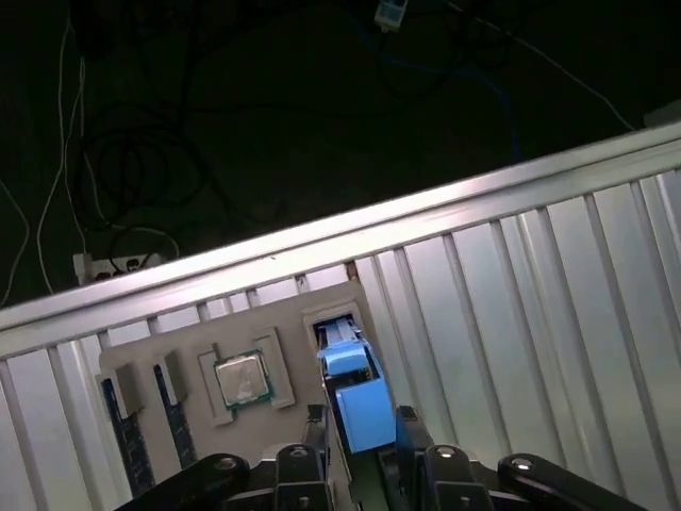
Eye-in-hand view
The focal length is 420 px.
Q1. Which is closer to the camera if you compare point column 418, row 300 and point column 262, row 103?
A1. point column 418, row 300

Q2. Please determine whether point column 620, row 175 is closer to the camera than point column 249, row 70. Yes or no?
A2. yes

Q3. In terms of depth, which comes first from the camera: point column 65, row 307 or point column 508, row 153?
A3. point column 65, row 307

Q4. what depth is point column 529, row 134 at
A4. 1.185 m

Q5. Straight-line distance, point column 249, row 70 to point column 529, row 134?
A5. 0.803 m

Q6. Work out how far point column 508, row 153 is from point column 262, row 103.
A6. 0.701 m

